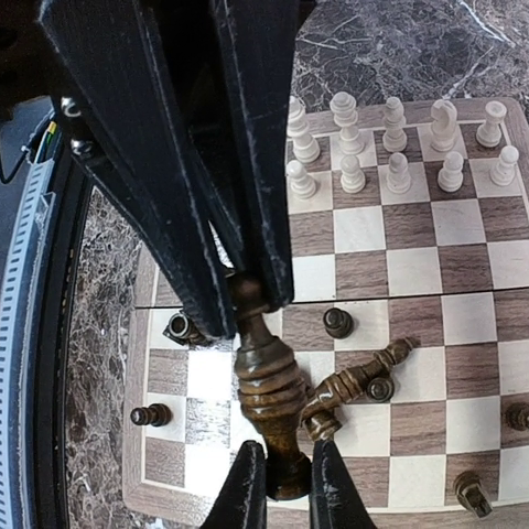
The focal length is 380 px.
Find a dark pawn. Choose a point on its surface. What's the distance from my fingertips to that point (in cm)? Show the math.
Where the fingertips would meet: at (287, 457), depth ≈ 9.4 cm
Dark pawn: at (336, 320), depth ≈ 19.4 cm
Forward = object depth − fingertip depth = 19.4 − 9.4 = 10.0 cm
Right of the fingertips ≈ 2.6 cm
Down from the fingertips ≈ -2.4 cm
Total distance = √(forward² + right² + down²) = √(10.0² + 2.6² + (-2.4)²) = 10.6 cm
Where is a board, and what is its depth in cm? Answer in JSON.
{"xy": [462, 270], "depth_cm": 20.0}
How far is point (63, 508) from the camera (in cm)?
24.2
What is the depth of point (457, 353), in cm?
18.7
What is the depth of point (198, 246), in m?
0.072
